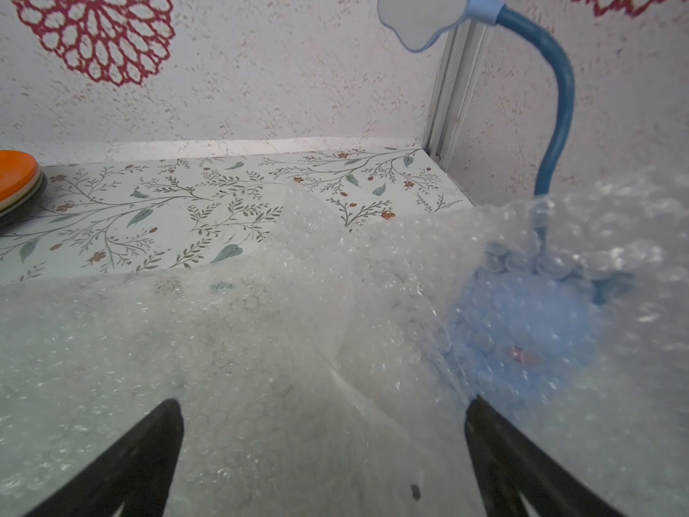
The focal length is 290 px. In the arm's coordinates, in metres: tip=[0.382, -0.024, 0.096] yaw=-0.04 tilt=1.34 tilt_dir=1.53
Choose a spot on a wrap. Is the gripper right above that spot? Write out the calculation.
Wrap: pixel (228, 358)
Spot straight below the gripper: (325, 492)
Offset right in the image ≈ -0.068 m
Offset up in the image ≈ 0.068 m
Image right, in the arm's axes = (cos(yaw), sin(yaw)) = (cos(-0.04), sin(-0.04)) = (0.999, -0.040)
Image up, in the arm's axes = (-sin(yaw), cos(yaw)) = (0.040, 0.999)
Move = offset right × image right + offset up × image up = -0.068 × (0.999, -0.040) + 0.068 × (0.040, 0.999) = (-0.065, 0.071) m
Target = tip + move = (0.382, -0.024) + (-0.065, 0.071) = (0.317, 0.047) m
Distance to move = √((-0.065)² + 0.071²) = 0.096 m
Lined up (within 0.02 m)? 0.096 ≥ 0.02, so no
